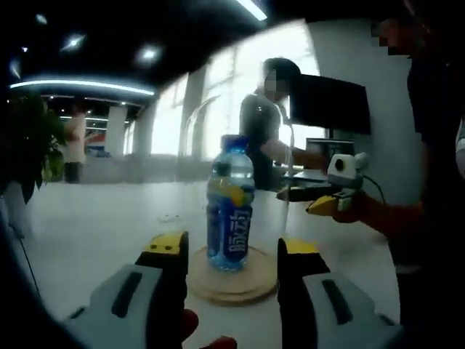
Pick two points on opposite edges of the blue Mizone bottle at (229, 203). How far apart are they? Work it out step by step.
Actual size: about 6.1 cm
Edges: (207, 203), (251, 203)
Size in pixels = 251 - 207 = 44 px
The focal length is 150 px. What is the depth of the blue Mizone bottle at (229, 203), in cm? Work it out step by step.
Distance = focal length * actual size / size in pixels = 150 * 6.1 / 44 = 20.8 cm
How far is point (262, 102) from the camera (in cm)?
19.3
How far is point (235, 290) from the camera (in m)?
0.167
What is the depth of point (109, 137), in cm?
357.2
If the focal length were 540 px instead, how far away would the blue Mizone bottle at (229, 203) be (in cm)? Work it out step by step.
Distance = focal length * actual size / size in pixels = 540 * 6.1 / 44 = 74.9 cm
